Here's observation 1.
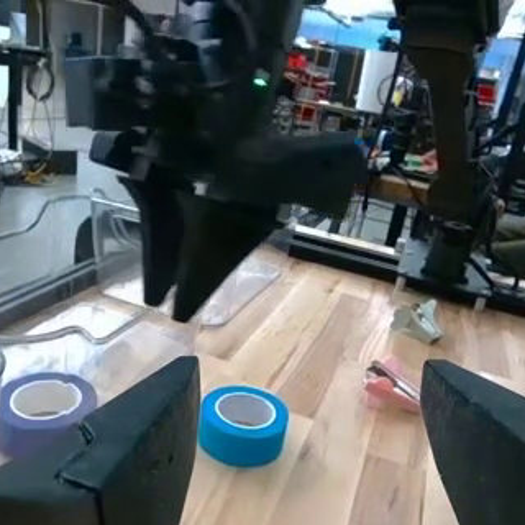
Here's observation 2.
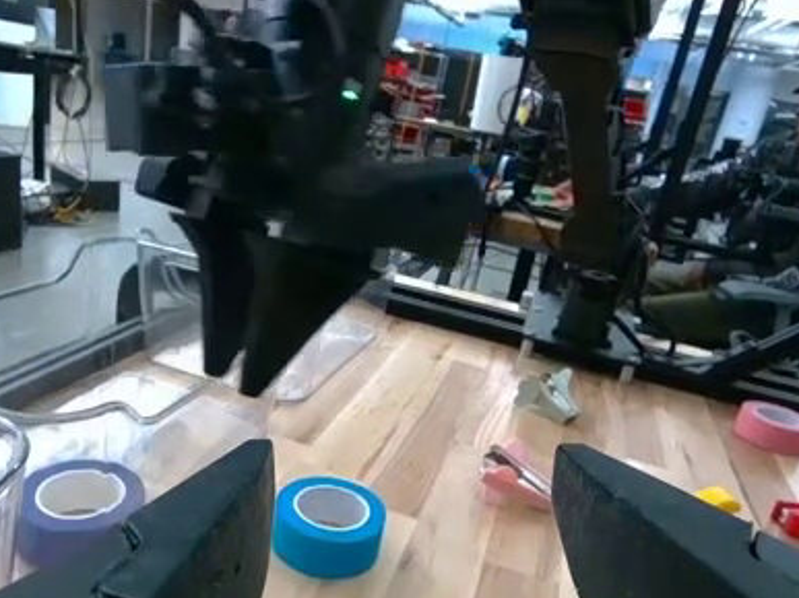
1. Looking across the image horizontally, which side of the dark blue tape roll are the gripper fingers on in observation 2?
right
